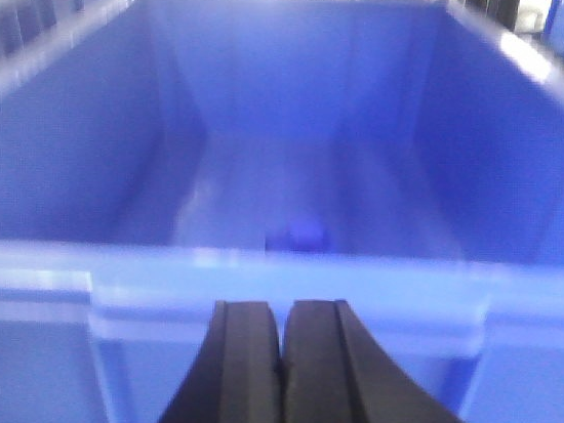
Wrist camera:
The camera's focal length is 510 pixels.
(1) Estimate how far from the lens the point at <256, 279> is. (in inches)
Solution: Roughly 7.3 in.
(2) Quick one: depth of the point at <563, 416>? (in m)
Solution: Roughly 0.211 m.
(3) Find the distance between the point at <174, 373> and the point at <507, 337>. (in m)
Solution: Roughly 0.125 m.
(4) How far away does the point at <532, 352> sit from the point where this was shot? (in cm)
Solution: Roughly 18.7 cm.
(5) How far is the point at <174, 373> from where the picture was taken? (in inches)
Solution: Roughly 7.9 in.
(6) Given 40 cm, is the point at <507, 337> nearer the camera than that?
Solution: Yes.
